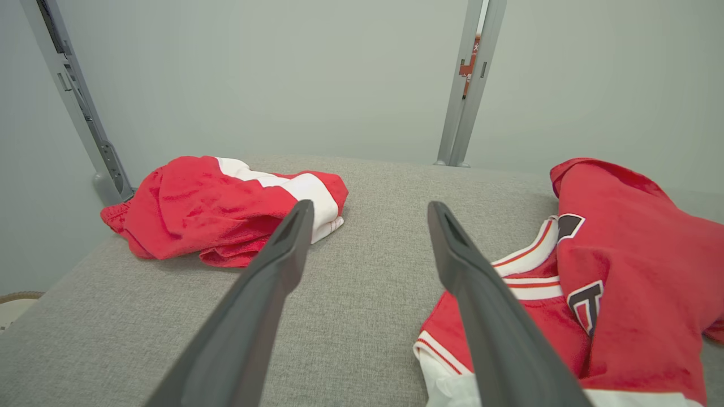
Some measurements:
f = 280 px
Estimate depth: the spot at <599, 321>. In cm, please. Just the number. 18.0
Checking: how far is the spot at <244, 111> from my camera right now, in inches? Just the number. 29.1
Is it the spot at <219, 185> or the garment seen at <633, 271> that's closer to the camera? garment seen at <633, 271>
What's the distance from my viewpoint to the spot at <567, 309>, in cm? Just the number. 20.9
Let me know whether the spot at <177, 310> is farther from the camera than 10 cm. yes
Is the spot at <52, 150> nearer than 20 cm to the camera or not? no
